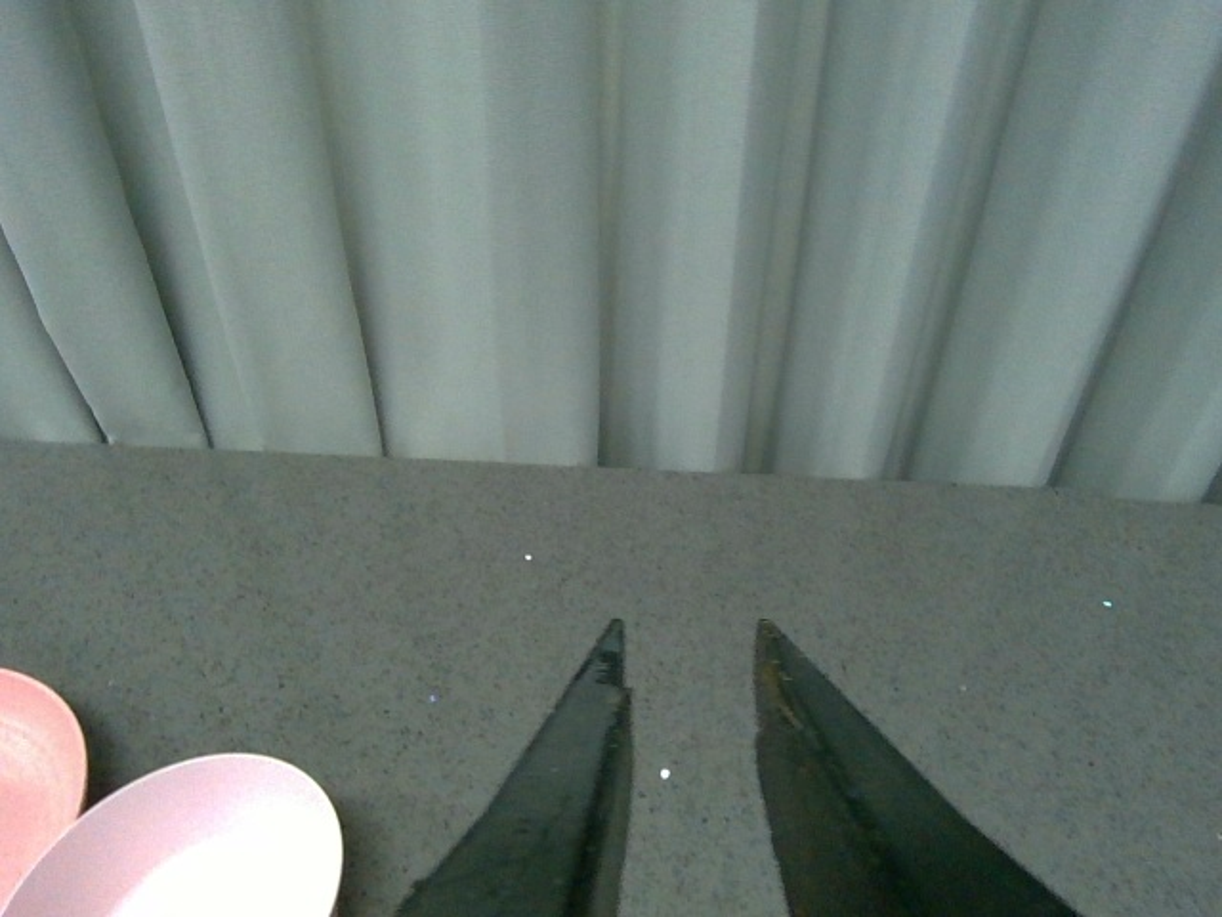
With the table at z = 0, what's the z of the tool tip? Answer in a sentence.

The fingertips are 0.264 metres off the table.

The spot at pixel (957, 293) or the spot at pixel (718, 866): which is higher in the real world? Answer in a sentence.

Of the spot at pixel (957, 293) and the spot at pixel (718, 866), the spot at pixel (957, 293) is higher.

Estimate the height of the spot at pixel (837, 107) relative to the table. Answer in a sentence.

The spot at pixel (837, 107) is 0.263 metres above the table.

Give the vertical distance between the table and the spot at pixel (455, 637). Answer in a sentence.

The spot at pixel (455, 637) is 0.000 metres above the table.

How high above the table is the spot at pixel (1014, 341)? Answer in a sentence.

The spot at pixel (1014, 341) is 0.109 metres above the table.

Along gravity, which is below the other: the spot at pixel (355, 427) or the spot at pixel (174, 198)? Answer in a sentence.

The one that's lower is the spot at pixel (355, 427).

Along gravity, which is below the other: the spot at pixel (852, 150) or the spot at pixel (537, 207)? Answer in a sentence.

Of the spot at pixel (852, 150) and the spot at pixel (537, 207), the spot at pixel (537, 207) is lower.

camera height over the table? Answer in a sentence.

The camera is 0.338 metres above the table.

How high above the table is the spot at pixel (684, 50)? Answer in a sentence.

The spot at pixel (684, 50) is 0.296 metres above the table.

